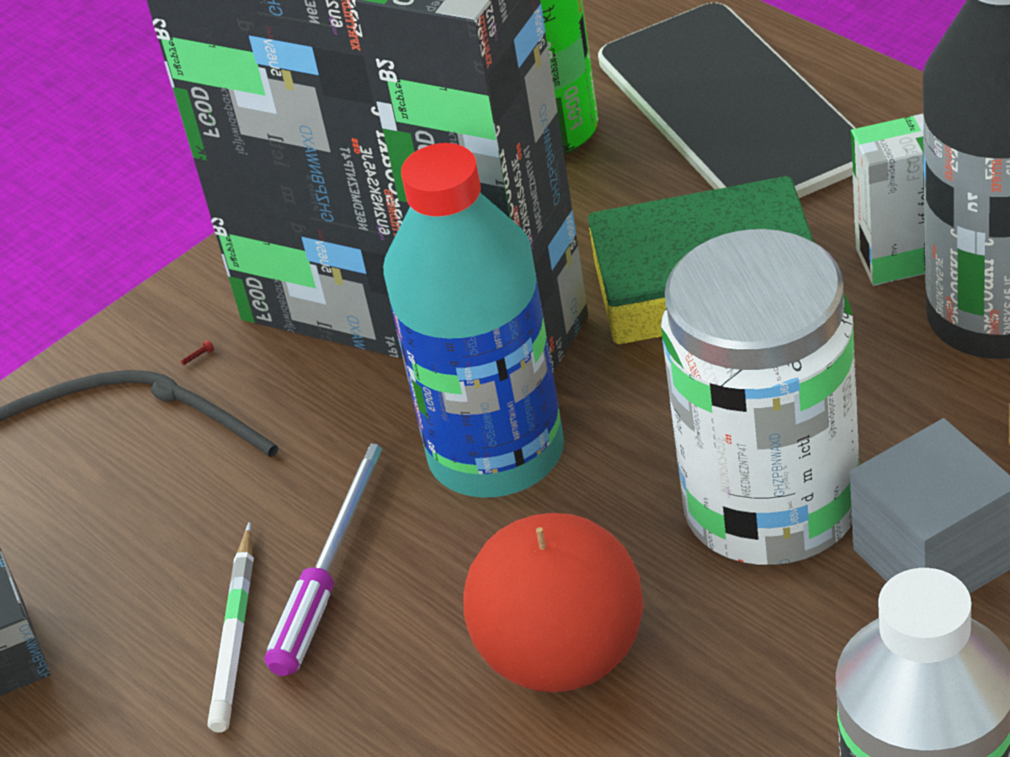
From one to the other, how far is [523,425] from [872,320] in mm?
180

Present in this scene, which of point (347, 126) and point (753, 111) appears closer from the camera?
point (347, 126)

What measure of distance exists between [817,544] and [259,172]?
0.298 metres

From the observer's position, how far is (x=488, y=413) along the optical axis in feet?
3.170

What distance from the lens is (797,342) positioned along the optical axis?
86.6 centimetres

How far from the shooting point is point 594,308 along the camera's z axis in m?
1.080

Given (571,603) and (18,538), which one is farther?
(18,538)

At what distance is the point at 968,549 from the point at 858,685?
14.9 centimetres

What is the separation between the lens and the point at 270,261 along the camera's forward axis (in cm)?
106.6

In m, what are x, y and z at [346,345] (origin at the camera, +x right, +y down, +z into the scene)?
(-0.075, -0.016, 1.085)

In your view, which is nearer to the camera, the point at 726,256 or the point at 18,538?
the point at 726,256

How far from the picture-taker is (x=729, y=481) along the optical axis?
3.004 feet

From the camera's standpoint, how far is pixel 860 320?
1.049 meters

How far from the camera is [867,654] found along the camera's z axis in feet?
2.552

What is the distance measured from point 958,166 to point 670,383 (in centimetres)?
15.8

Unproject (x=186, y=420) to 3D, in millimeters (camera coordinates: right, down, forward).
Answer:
(-147, 19, 1064)

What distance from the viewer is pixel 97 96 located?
94.22 inches
